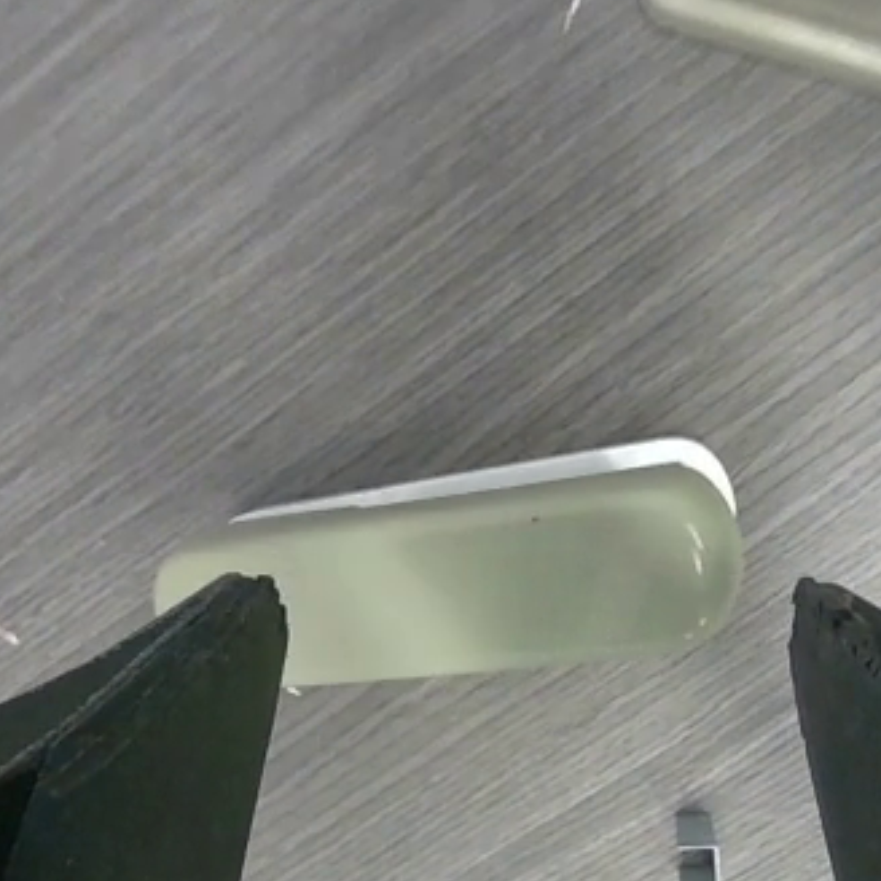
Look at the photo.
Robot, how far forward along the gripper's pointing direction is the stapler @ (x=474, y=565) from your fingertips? 15 mm
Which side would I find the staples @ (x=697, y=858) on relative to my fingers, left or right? right
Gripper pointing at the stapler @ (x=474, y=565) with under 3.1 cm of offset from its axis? yes
